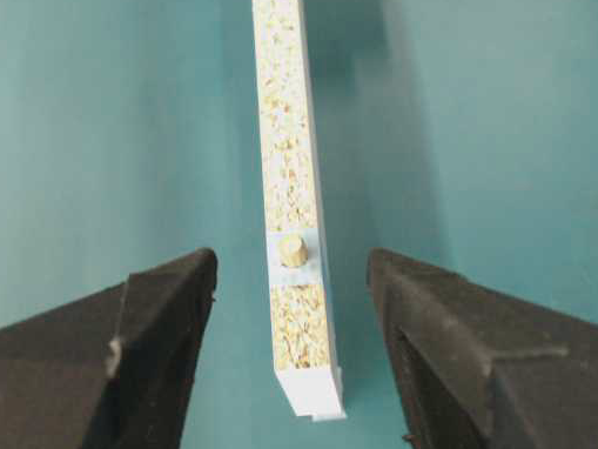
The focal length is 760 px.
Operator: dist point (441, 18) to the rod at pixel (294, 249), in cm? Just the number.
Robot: 15
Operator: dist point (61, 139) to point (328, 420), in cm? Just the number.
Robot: 16
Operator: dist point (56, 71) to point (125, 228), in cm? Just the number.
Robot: 9
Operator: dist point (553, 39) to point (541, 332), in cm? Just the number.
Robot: 23
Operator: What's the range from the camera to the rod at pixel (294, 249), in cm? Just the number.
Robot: 20
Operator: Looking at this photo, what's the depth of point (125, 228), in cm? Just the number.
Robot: 29
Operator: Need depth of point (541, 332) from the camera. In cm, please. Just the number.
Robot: 10
